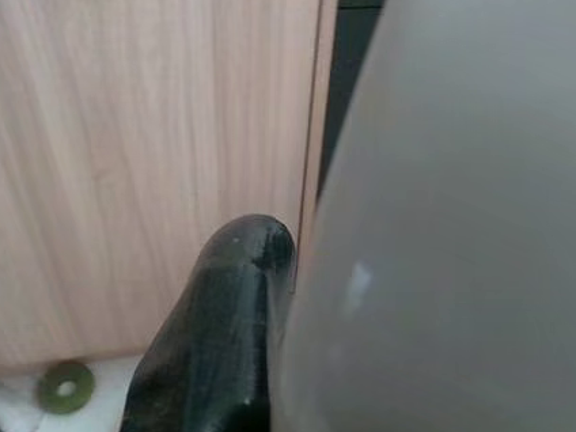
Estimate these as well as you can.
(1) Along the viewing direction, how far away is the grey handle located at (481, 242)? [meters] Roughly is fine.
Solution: 0.08 m
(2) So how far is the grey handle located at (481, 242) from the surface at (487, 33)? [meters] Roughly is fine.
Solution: 0.03 m
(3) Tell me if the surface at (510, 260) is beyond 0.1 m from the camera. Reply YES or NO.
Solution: NO
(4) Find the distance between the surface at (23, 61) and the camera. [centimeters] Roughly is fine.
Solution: 51 cm
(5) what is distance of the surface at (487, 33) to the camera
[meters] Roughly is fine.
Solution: 0.08 m
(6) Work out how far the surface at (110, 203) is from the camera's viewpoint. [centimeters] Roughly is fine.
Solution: 63 cm
